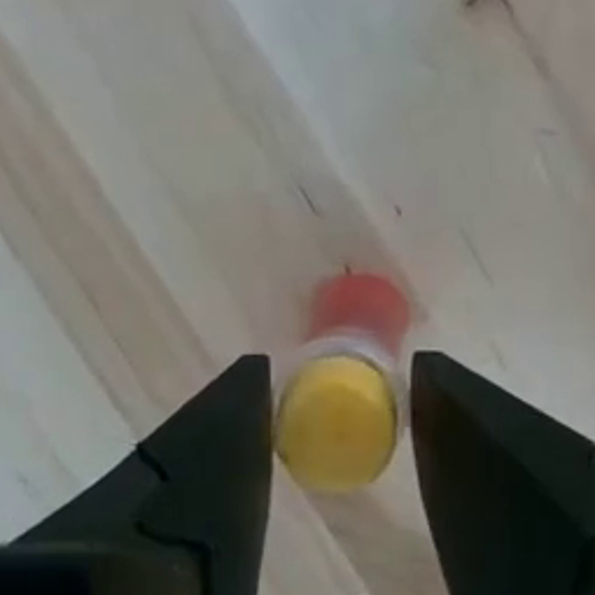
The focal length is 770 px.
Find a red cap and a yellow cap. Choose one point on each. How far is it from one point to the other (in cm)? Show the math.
Red cap: at (360, 299), depth ≈ 15.7 cm
Yellow cap: at (339, 409), depth ≈ 9.5 cm
Offset across the image ≈ 1.4 cm
Depth offset = 15.7 - 9.5 = 6.2 cm
Distance = √(offset across the image² + depth offset²) = √(1.4² + 6.2²) = 6.4 cm
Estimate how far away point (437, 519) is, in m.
0.096
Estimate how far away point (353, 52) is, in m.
0.150
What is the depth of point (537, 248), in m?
0.151
